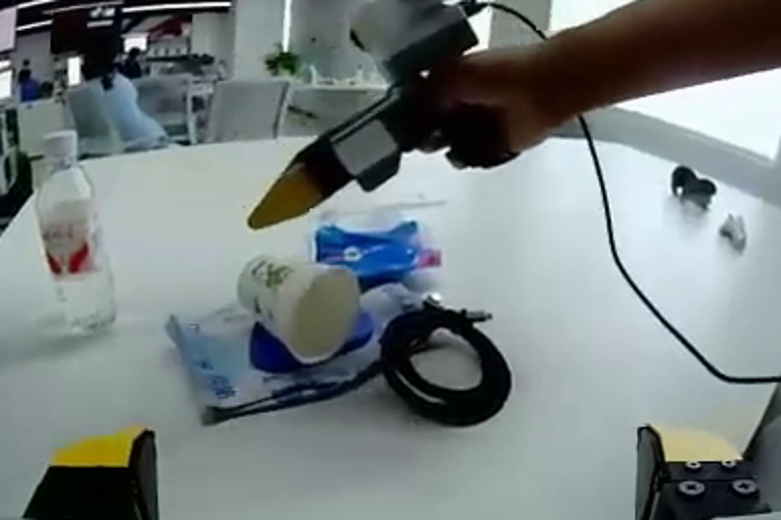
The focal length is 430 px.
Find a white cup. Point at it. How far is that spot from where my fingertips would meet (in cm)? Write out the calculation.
Where the fingertips would meet: pixel (373, 418), depth ≈ 12.4 cm
White cup: pixel (304, 300), depth ≈ 29.3 cm
Forward = object depth - fingertip depth = 29.3 - 12.4 = 16.9 cm
Right of the fingertips ≈ -5.1 cm
Down from the fingertips ≈ -1.8 cm
Distance = sqrt(forward^2 + right^2 + down^2) = sqrt(16.9^2 + (-5.1)^2 + (-1.8)^2) = 17.7 cm
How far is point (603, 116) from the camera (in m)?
2.44
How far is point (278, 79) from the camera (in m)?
1.85
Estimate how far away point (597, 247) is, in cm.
59.3
